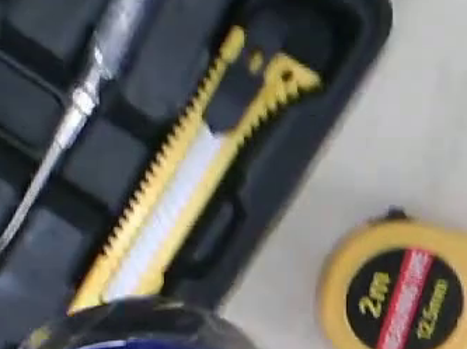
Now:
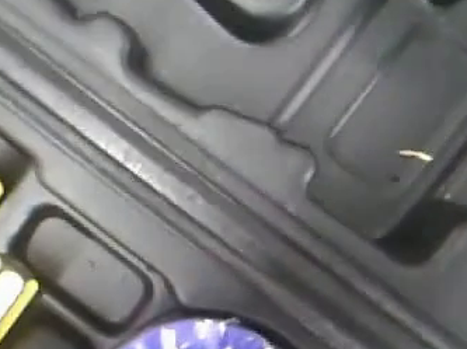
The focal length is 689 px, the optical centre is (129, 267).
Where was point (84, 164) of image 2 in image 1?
out of view
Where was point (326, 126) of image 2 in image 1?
out of view
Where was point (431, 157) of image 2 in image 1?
out of view
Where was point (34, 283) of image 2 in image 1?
out of view
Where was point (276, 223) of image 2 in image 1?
out of view
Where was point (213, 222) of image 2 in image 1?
out of view
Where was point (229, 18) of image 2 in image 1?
out of view
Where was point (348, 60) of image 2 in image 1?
out of view
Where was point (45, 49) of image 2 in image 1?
out of view
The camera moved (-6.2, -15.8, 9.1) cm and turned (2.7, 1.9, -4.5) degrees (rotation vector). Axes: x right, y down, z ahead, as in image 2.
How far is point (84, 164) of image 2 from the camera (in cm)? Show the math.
Match in image 1: out of view, so can't triangulate
Estimated depth ≈ 15.2 cm
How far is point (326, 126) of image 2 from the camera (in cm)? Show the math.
Match in image 1: out of view, so can't triangulate
Estimated depth ≈ 17.0 cm
